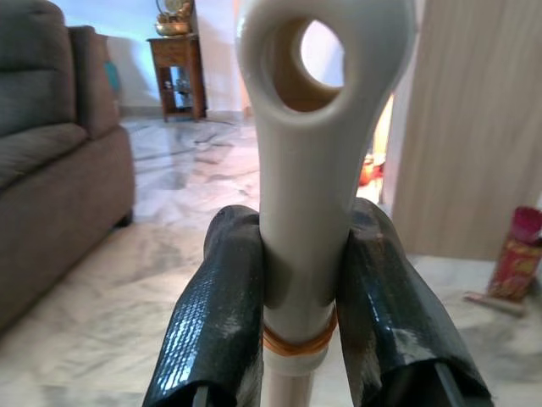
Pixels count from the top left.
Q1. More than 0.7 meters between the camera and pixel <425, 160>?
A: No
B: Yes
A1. B

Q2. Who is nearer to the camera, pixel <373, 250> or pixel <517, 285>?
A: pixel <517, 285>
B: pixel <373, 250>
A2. B

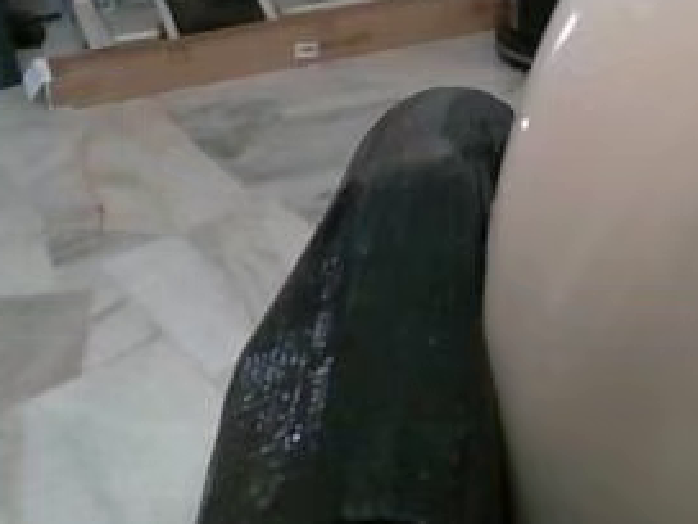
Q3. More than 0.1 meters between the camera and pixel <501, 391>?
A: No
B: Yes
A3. A

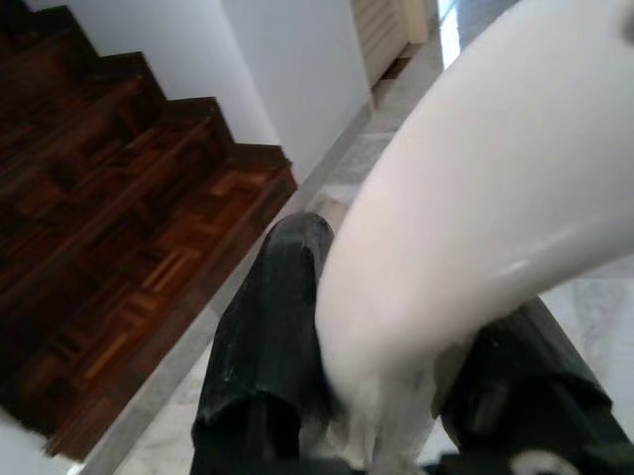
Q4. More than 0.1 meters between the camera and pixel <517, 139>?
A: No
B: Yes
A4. A

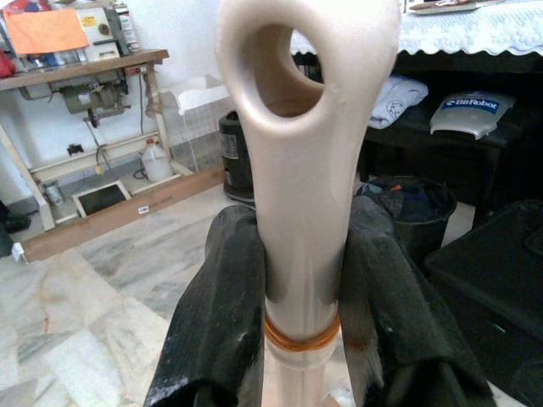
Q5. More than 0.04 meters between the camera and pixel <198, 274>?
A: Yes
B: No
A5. A

